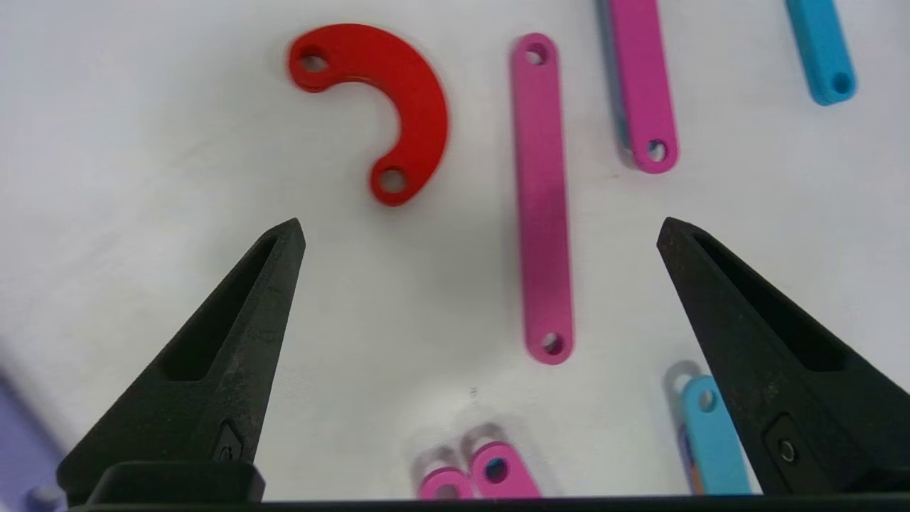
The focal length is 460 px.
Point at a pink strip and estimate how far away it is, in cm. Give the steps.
Location: (548, 335)
Edges: (533, 33), (550, 363)
Span in the image = √((550 − 533)² + (363 − 33)²) = 330 px
Real span ≈ 12.8 cm
Depth = focal length × real span / span in the image = 460 × 12.8 / 330 = 17.8 cm
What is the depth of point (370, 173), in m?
0.17
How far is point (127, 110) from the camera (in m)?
0.16
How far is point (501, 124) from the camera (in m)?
0.18
